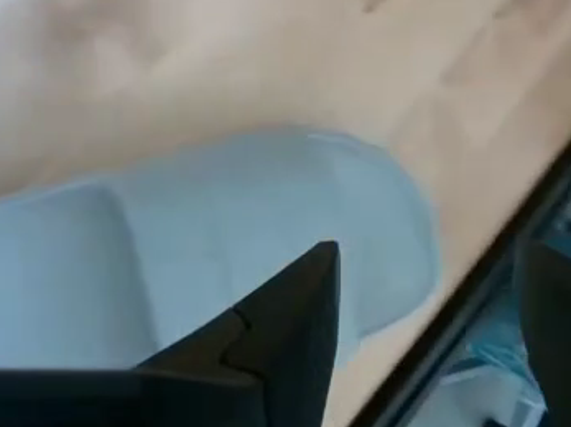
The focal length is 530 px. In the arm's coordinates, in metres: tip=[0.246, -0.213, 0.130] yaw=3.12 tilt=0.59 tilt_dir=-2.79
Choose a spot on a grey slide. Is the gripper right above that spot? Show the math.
Grey slide: at (66, 276)
Going straight down, the gripper lands at: (214, 174)
Gap right in the picture ~ -0.059 m
Gap up in the picture ~ -0.029 m
Picture right, in the arm's axes = (cos(yaw), sin(yaw)) = (cos(3.12), sin(3.12)) = (-1.000, 0.022)
Picture up, in the arm's axes = (-sin(yaw), cos(yaw)) = (-0.022, -1.000)
Move = gap right * picture right + gap up * picture up = -0.059 * (-1.000, 0.022) + (-0.029) * (-0.022, -1.000) = (0.060, 0.028) m
New position = tip + move = (0.246, -0.213) + (0.060, 0.028) = (0.306, -0.185) m
Length of the move = sqrt(0.060**2 + 0.028**2) = 0.066 m
Lined up (within 0.02 m)? 0.066 >= 0.02, so no
